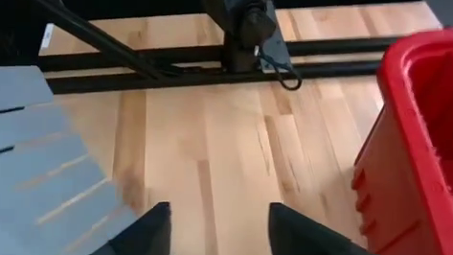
Input: From the wrist camera view, is the bin located at (430,180) on the gripper's left side?
Output: nope
Input: Along the approach axis only, how far from the fingertips to the bin located at (430,180)? In cm, please. Answer in a sentence.
Output: Measured along the approach axis, the fingertips are short of the bin located at (430,180) by 10.2 centimeters.
